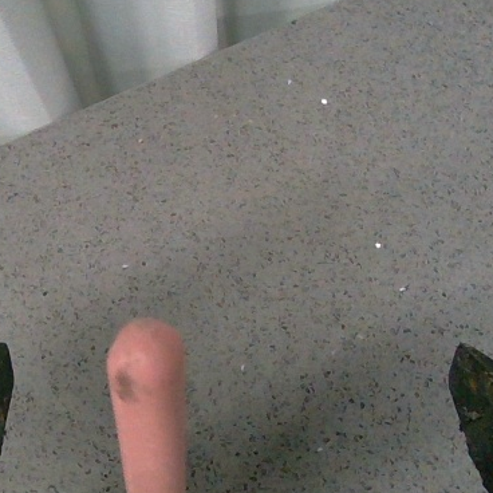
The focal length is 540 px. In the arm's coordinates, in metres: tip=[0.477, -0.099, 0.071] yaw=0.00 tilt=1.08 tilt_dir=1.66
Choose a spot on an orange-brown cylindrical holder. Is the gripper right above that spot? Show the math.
Orange-brown cylindrical holder: pixel (146, 353)
Spot straight below the gripper: (246, 478)
Gap right in the image ≈ -0.004 m
Gap up in the image ≈ -0.015 m (measured in the arm's xy plane; from this camera angle, the point appears above the landing spot)
Image right, in the arm's axes = (cos(yaw), sin(yaw)) = (cos(0.00), sin(0.00)) = (1.000, 0.000)
Image up, in the arm's axes = (-sin(yaw), cos(yaw)) = (0.000, 1.000)
Move = gap right × image right + gap up × image up = -0.004 × (1.000, 0.000) + (-0.015) × (0.000, 1.000) = (-0.004, -0.015) m
New position = tip + move = (0.477, -0.099) + (-0.004, -0.015) = (0.473, -0.114) m
Length of the move = √((-0.004)² + (-0.015)²) = 0.016 m
Lined up (within 0.02 m)? 0.016 < 0.02, so yes
